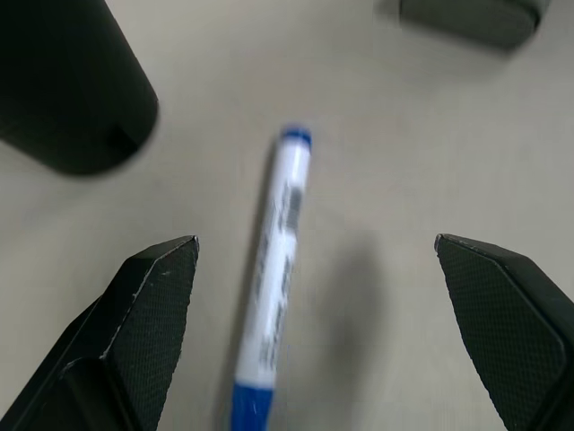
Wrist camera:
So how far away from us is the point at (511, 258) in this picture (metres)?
0.075m
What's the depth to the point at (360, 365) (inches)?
4.6in
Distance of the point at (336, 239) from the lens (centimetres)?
13.3cm
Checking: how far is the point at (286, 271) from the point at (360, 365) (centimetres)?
4.0cm
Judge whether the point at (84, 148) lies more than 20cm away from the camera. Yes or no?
no
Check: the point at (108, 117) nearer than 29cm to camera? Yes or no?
yes
